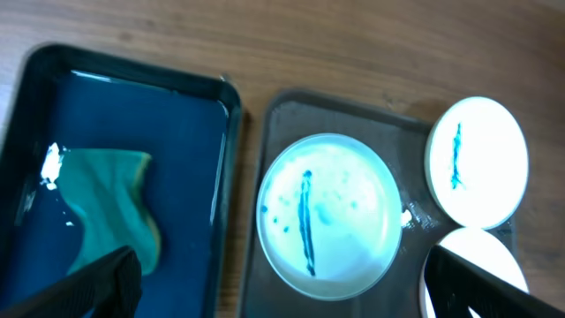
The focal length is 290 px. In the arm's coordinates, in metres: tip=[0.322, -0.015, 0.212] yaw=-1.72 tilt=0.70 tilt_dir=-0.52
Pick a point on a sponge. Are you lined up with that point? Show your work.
Sponge: pixel (101, 173)
Going straight down, the gripper lands at: (221, 229)
Error right in the picture ≈ -0.108 m
Error up in the picture ≈ 0.047 m
Picture right, in the arm's axes = (cos(yaw), sin(yaw)) = (cos(-1.72), sin(-1.72)) = (-0.149, -0.989)
Picture up, in the arm's axes = (-sin(yaw), cos(yaw)) = (0.989, -0.149)
Move = error right * picture right + error up * picture up = -0.108 * (-0.149, -0.989) + 0.047 * (0.989, -0.149) = (0.063, 0.100) m
Target = tip + move = (0.322, -0.015) + (0.063, 0.100) = (0.385, 0.085) m
Length of the move = sqrt(0.063^2 + 0.100^2) = 0.118 m
Lined up (within 0.02 m)? 0.118 >= 0.02, so no
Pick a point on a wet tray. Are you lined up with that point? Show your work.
Wet tray: pixel (305, 113)
Going straight down, the gripper lands at: (221, 229)
Error right in the picture ≈ 0.096 m
Error up in the picture ≈ 0.138 m
Picture right, in the arm's axes = (cos(yaw), sin(yaw)) = (cos(-1.72), sin(-1.72)) = (-0.149, -0.989)
Picture up, in the arm's axes = (-sin(yaw), cos(yaw)) = (0.989, -0.149)
Move = error right * picture right + error up * picture up = 0.096 * (-0.149, -0.989) + 0.138 * (0.989, -0.149) = (0.122, -0.116) m
Target = tip + move = (0.322, -0.015) + (0.122, -0.116) = (0.444, -0.131) m
Length of the move = sqrt(0.122^2 + (-0.116)^2) = 0.168 m
Lined up (within 0.02 m)? 0.168 >= 0.02, so no
